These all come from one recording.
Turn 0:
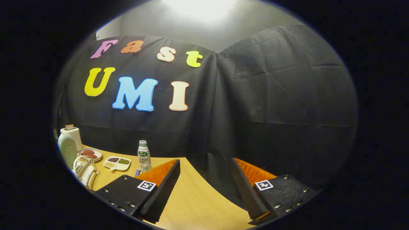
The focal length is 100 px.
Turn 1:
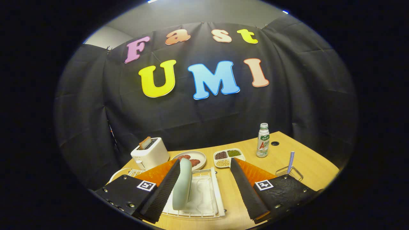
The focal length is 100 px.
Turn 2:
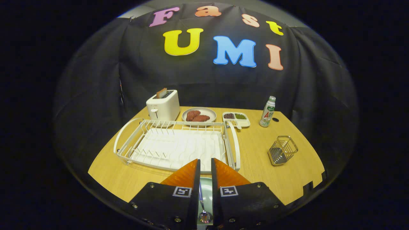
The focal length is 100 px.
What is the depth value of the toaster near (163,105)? Roughly 43.8cm
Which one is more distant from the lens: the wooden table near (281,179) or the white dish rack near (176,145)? The white dish rack
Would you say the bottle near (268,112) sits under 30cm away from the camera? No
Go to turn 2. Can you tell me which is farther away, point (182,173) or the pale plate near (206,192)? The pale plate near (206,192)
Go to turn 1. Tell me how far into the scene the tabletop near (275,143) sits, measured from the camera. Roughly 51.0cm
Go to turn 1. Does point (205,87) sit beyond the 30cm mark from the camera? Yes
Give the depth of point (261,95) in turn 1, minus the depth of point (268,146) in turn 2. 36.9cm
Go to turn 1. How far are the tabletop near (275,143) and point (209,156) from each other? Roughly 39.7cm
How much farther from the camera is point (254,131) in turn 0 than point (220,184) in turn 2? 57.8cm
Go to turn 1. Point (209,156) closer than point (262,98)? Yes
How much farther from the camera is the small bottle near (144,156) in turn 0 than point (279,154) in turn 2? 10.2cm
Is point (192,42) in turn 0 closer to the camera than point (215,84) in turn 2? No
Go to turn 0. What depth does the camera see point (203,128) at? Roughly 94.6cm
